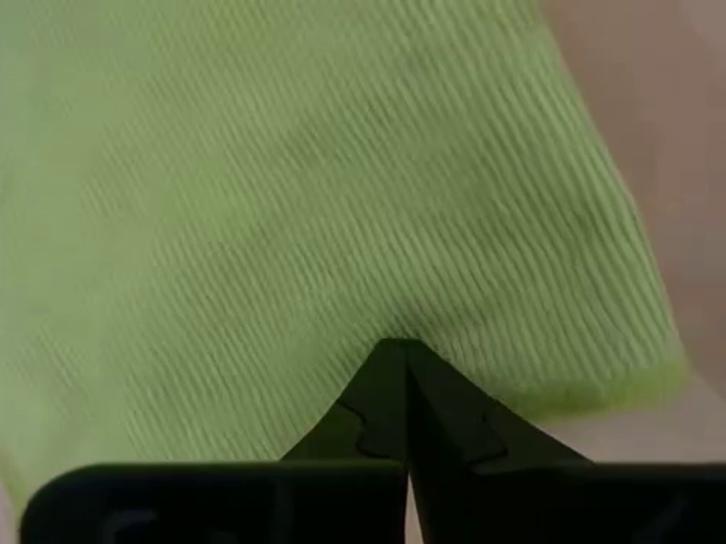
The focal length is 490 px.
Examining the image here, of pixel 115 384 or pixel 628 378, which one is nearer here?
pixel 628 378

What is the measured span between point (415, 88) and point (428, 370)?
0.187 feet

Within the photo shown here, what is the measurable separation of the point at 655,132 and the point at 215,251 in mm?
98

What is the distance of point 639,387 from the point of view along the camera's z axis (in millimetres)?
99

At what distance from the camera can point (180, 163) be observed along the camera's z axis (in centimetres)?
11.6

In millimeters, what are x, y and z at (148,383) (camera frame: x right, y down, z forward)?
(-55, 29, 126)

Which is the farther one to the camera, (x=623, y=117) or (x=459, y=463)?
(x=623, y=117)

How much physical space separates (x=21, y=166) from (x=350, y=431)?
0.382 feet

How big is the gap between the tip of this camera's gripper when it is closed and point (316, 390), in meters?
0.02

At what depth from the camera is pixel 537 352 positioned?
0.10m

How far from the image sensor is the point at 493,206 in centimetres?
10.0

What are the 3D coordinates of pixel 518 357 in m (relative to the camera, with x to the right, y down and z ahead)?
(0.032, 0.018, 0.102)

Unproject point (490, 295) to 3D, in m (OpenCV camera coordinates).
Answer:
(0.027, 0.005, 0.102)

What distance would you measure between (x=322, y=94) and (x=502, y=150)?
0.04m

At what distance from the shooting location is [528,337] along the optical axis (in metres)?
0.10

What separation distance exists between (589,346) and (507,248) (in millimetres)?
26

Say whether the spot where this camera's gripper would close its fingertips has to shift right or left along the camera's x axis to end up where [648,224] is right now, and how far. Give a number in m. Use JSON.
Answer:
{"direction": "right", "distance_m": 0.047}

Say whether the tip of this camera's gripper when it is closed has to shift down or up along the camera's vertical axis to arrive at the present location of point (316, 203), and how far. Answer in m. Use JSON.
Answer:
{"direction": "up", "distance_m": 0.035}

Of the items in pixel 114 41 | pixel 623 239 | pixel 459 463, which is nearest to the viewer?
pixel 459 463

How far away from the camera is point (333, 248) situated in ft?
0.36

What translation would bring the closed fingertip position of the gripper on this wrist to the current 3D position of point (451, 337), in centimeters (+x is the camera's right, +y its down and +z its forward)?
(0.9, -0.6, -0.4)

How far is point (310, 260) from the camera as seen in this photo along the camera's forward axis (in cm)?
11.1

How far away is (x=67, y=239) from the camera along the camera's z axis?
0.13m

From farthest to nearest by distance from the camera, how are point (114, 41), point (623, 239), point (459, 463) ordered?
1. point (114, 41)
2. point (623, 239)
3. point (459, 463)

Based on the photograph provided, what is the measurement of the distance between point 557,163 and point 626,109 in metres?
0.02

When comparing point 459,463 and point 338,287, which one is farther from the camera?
point 338,287

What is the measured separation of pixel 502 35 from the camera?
0.10 m
